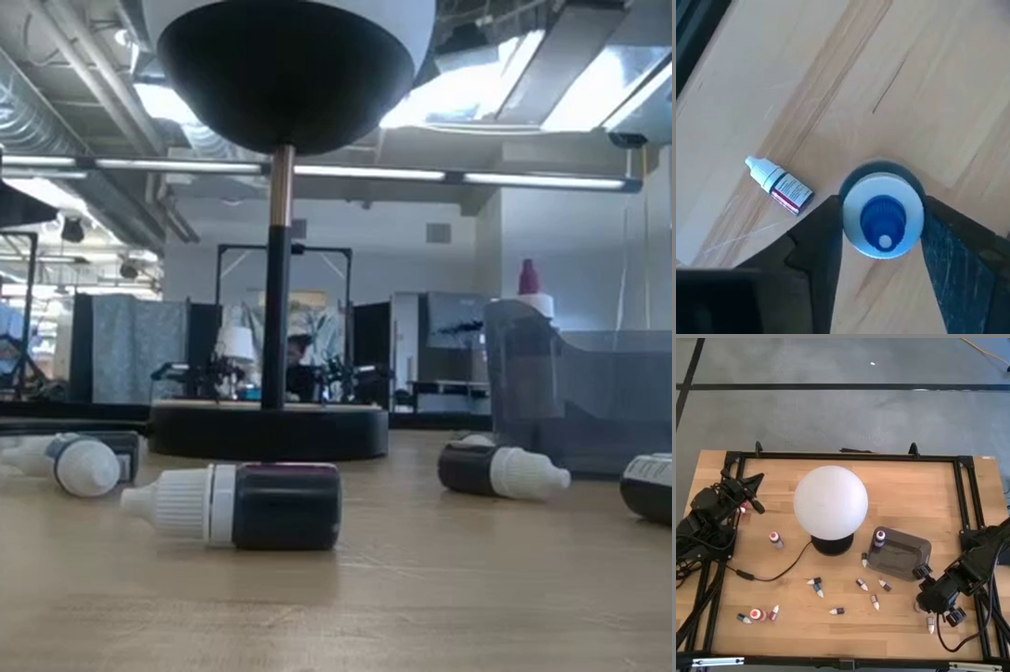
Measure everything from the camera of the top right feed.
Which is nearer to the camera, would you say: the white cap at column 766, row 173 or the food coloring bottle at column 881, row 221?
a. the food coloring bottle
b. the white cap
a
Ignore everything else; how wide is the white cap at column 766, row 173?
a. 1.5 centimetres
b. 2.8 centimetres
a
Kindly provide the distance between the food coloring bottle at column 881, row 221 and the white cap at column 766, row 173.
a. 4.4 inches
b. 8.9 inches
a
